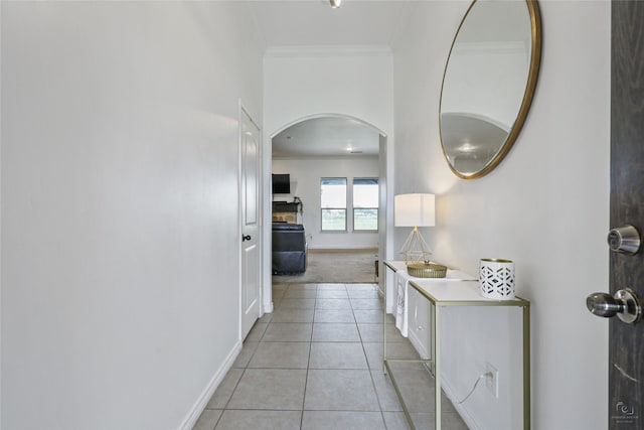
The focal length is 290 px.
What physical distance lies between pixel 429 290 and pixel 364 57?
3.05m

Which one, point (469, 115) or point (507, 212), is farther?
point (469, 115)

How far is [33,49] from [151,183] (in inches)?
22.0

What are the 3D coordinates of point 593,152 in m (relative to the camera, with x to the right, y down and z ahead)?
(0.79, -0.18, 0.84)

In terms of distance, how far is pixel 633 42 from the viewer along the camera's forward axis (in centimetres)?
54

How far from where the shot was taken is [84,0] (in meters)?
0.87

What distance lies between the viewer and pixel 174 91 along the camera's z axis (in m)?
1.39

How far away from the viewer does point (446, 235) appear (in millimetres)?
1927

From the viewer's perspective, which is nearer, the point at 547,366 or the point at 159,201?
the point at 547,366

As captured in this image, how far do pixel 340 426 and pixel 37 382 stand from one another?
1.38 m

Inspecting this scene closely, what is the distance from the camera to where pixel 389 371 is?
6.58 feet

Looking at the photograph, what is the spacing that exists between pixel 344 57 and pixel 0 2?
325 centimetres

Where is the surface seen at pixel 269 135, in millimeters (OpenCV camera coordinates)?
(-617, -928, 3406)

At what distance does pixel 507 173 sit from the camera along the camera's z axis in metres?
1.26

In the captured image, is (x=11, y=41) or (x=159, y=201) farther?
(x=159, y=201)

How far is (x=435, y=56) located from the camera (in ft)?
7.09

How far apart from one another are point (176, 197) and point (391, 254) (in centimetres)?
254

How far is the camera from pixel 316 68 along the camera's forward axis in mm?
3438

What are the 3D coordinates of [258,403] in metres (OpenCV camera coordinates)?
(-0.39, 1.14, 1.77)

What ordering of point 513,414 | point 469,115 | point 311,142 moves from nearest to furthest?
point 513,414 < point 469,115 < point 311,142

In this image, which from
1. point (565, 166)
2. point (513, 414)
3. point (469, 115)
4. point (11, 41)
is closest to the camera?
point (11, 41)

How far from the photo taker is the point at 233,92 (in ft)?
7.55

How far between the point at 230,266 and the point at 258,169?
131 centimetres
